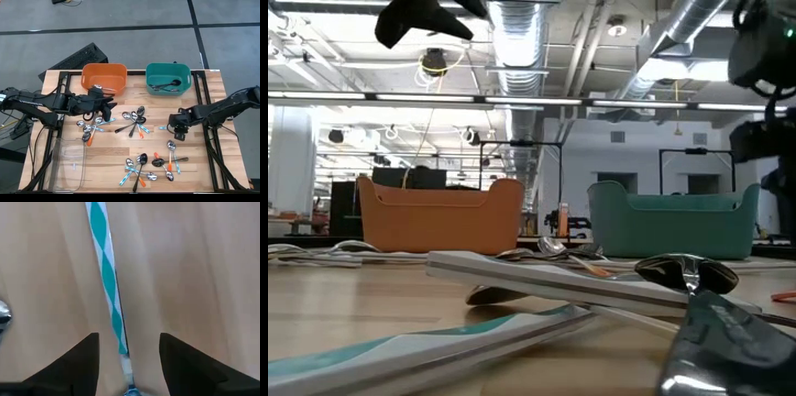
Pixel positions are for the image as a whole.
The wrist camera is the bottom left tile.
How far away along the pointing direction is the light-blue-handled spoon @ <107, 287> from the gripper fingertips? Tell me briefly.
The along-axis distance from the fingertips to the light-blue-handled spoon @ <107, 287> works out to 0.022m.
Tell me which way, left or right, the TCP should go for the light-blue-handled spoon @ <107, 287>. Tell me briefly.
Relative to the end effector, the light-blue-handled spoon @ <107, 287> falls on the left.
